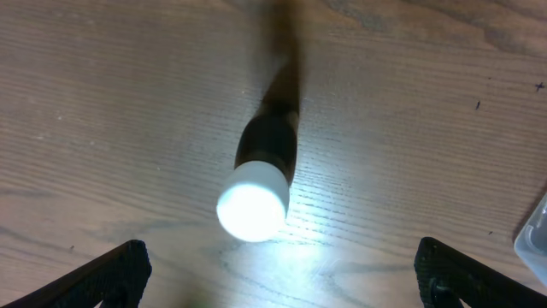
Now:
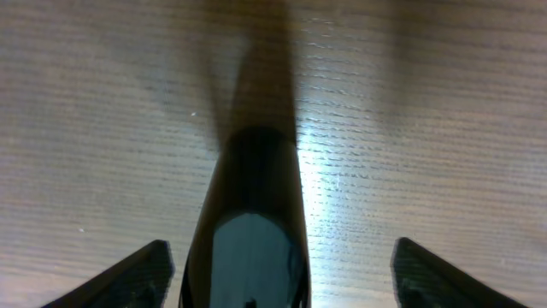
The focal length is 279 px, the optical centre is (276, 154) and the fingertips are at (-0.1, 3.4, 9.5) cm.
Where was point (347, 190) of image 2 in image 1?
[328, 150]
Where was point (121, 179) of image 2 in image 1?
[193, 132]
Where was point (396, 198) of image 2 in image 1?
[359, 159]
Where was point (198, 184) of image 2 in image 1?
[237, 138]
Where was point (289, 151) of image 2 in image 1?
[293, 119]
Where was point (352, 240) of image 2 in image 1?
[333, 191]
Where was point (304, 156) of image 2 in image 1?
[302, 124]
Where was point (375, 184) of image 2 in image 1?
[345, 146]
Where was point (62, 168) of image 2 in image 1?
[160, 121]
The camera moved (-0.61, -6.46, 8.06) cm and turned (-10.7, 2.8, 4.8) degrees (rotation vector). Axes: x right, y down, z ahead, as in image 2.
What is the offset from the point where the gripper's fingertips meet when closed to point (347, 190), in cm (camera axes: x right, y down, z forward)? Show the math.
Match in image 1: (328, 150)
Lens distortion: small
Without the rotation = (328, 150) rotated by (10.7, -2.8, -4.8) degrees = (312, 94)
Disparity in y = 94 − 190 = -96 px
Pixels from centre = 94 − 154 = -60 px
Depth = (focal length × move down − pixels from centre × move ahead) ÷ disparity = (279 × (-6.46) − (-60) × 8.06) ÷ (-96) = (-1802.34 − (-483.6)) ÷ (-96) = -1318.74 ÷ (-96) = 13.7 cm
Right of the camera = (x − centre x) × depth ÷ focal length = (347 − 276) × 13.7 ÷ 279 = 3.5 cm
Down from the camera = (y − centre y) × depth ÷ focal length = (190 − 154) × 13.7 ÷ 279 = 1.8 cm
From the fingertips = (right, down, depth) − fingertips = (3.5, 1.8, 13.7) − (-0.1, 3.4, 9.5) = (3.6, -1.6, 4.2) cm
Is that point where the fingertips would close? no
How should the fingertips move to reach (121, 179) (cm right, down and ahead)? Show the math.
Match in image 1: (193, 132)
Lens distortion: small
Without the rotation = (193, 132) rotated by (10.7, -2.8, -4.8) degrees = (171, 85)
Disparity in y = 85 − 179 = -94 px
Pixels from centre = 85 − 154 = -69 px
Depth = (focal length × move down − pixels from centre × move ahead) ÷ disparity = (279 × (-6.46) − (-69) × 8.06) ÷ (-94) = (-1802.34 − (-556.14)) ÷ (-94) = -1246.2 ÷ (-94) = 13.3 cm
Right of the camera = (x − centre x) × depth ÷ focal length = (121 − 276) × 13.3 ÷ 279 = -7.4 cm
Down from the camera = (y − centre y) × depth ÷ focal length = (179 − 154) × 13.3 ÷ 279 = 1.2 cm
From the fingertips = (right, down, depth) − fingertips = (-7.4, 1.2, 13.3) − (-0.1, 3.4, 9.5) = (-7.3, -2.2, 3.8) cm
Is that point where the fingertips would close? no
